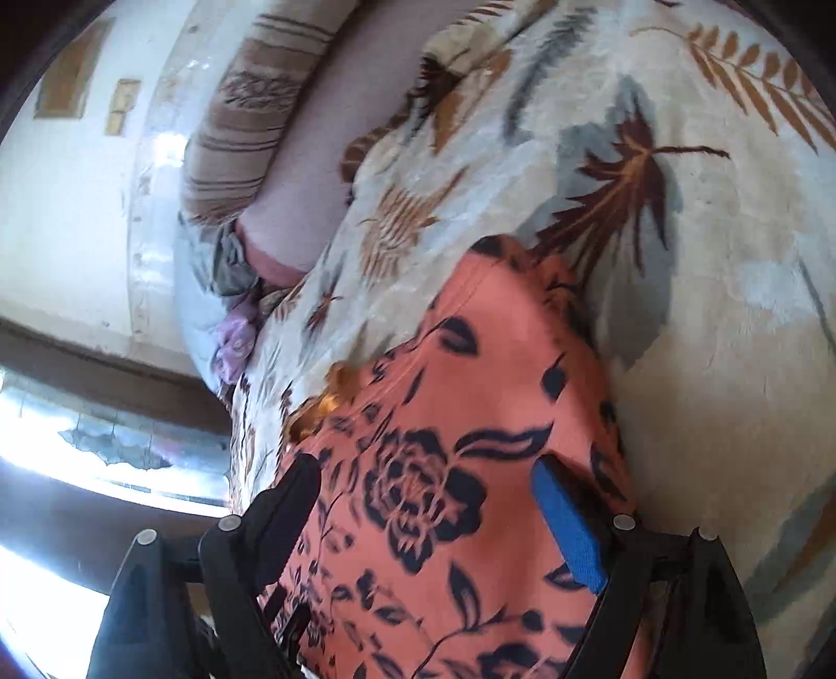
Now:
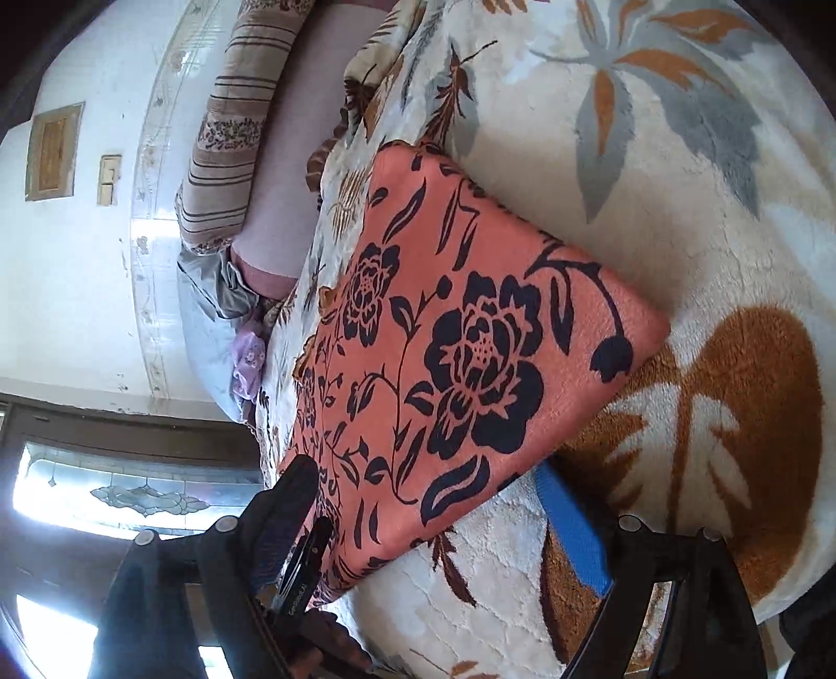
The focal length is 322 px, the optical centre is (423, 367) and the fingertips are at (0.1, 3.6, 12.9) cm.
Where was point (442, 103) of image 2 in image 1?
[593, 190]
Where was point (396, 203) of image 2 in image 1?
[492, 393]
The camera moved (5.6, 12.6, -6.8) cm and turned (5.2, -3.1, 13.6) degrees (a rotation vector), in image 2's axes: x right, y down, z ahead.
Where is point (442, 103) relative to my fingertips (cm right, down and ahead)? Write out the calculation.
Match in image 1: (593, 190)
Lens distortion: too large to triangulate
Depth ≈ 20.2 cm
Right of the camera ≈ 1.6 cm
Down from the camera ≈ -22.2 cm
Offset = (right, down, depth) - fingertips = (1.6, -22.2, 20.2) - (0.1, 3.6, 12.9) = (1.5, -25.8, 7.3) cm
Between the fingers? no
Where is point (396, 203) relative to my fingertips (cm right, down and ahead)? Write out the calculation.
Match in image 1: (492, 393)
Lens distortion: too large to triangulate
Depth ≈ 18.6 cm
Right of the camera ≈ -1.7 cm
Down from the camera ≈ -10.5 cm
Offset = (right, down, depth) - fingertips = (-1.7, -10.5, 18.6) - (0.1, 3.6, 12.9) = (-1.8, -14.1, 5.7) cm
Between the fingers? no
